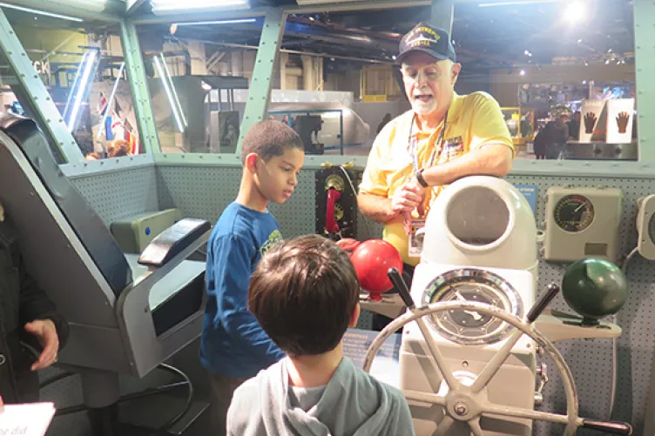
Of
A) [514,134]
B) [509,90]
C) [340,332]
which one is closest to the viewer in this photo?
[340,332]

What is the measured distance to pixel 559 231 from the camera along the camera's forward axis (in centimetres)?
244

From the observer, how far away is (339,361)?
96 centimetres

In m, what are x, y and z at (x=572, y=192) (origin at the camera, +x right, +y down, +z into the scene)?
(1.18, -0.12, 2.38)

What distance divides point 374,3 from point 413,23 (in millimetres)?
433

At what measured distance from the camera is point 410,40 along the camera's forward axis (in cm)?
196

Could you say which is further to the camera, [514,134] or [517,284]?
[514,134]

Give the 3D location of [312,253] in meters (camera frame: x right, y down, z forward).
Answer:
(-0.03, 0.07, 0.94)

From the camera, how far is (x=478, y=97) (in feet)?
6.66

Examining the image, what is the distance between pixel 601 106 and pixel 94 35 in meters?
3.40

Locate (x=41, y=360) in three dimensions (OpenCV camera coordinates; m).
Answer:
(-0.90, 0.45, 1.56)

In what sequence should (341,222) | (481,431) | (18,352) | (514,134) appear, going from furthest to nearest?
(514,134), (341,222), (18,352), (481,431)

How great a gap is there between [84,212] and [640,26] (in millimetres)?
2606

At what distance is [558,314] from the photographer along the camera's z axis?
5.58 ft

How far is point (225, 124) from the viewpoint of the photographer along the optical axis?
3.62 metres

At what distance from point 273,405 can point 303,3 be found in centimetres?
252

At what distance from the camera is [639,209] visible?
2283 mm

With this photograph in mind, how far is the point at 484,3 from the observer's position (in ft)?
8.79

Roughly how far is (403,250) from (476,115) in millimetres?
633

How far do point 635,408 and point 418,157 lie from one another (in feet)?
5.70

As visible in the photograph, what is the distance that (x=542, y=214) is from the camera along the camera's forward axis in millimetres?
2518

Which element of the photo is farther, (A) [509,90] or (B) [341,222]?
(A) [509,90]
